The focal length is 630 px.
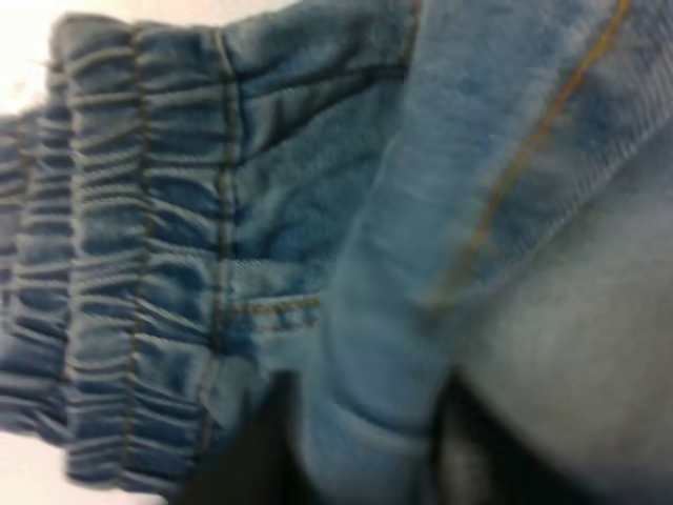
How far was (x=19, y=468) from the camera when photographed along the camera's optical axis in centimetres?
21.3

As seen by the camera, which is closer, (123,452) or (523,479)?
(523,479)

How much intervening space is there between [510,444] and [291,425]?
33 millimetres

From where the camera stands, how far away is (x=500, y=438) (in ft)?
0.30

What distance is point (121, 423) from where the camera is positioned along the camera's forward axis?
0.19m

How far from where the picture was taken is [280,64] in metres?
0.18

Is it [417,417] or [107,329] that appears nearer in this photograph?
[417,417]

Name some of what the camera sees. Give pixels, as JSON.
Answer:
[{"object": "gathered elastic waistband", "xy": [106, 264]}]

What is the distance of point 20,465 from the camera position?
0.21 meters

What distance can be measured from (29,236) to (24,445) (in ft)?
0.24

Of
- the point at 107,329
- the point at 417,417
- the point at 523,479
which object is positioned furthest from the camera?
the point at 107,329

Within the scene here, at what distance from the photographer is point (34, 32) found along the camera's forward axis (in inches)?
7.51

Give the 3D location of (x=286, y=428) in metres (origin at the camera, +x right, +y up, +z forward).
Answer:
(-0.007, -0.026, 0.095)

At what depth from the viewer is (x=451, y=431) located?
95 mm

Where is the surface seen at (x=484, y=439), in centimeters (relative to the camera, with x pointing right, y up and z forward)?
(2.1, -2.6, 9.1)

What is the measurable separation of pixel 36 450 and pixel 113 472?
3.7cm

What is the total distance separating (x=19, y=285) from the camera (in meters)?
0.19
